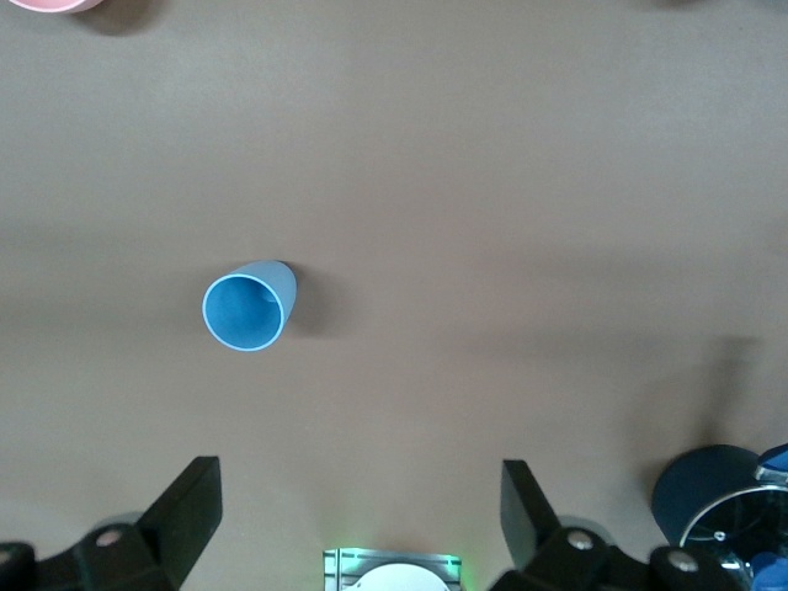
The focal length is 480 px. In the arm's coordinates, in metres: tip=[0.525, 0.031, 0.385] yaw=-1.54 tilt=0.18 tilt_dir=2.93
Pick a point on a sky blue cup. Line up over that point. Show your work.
Sky blue cup: at (248, 304)
Spot straight below the gripper: (398, 251)
Offset right in the image: about -0.164 m
Offset up in the image: about -0.050 m
Image right, in the arm's axes = (cos(yaw), sin(yaw)) = (cos(-1.54), sin(-1.54)) = (0.031, -1.000)
Image up, in the arm's axes = (-sin(yaw), cos(yaw)) = (1.000, 0.031)
Move = offset right * image right + offset up * image up = -0.164 * (0.031, -1.000) + (-0.050) * (1.000, 0.031) = (-0.055, 0.162) m
New position = tip + move = (0.525, 0.031) + (-0.055, 0.162) = (0.470, 0.193) m
Distance to move = sqrt((-0.055)^2 + 0.162^2) = 0.171 m
Lined up before moving (within 0.02 m)? 0.171 >= 0.02, so no
